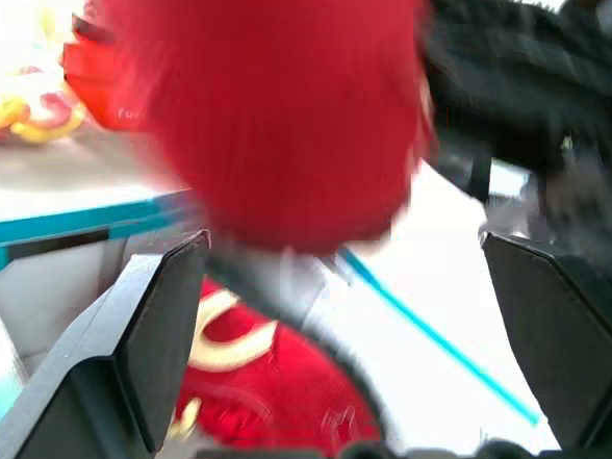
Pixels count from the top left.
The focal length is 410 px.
* **the surface at column 580, row 443 camera range:** 6.9cm
* **estimated depth of the surface at column 596, row 389:** 6.5cm
* **range to the surface at column 591, row 418:** 6.6cm
* **the surface at column 177, row 250 distance from lens:** 8.7cm
* **the surface at column 73, row 106 depth:** 39.3cm
* **more distant: the surface at column 11, row 178 or the surface at column 54, row 423:** the surface at column 11, row 178
* **Distance (the surface at column 11, row 178, the surface at column 580, row 443):** 40.6cm
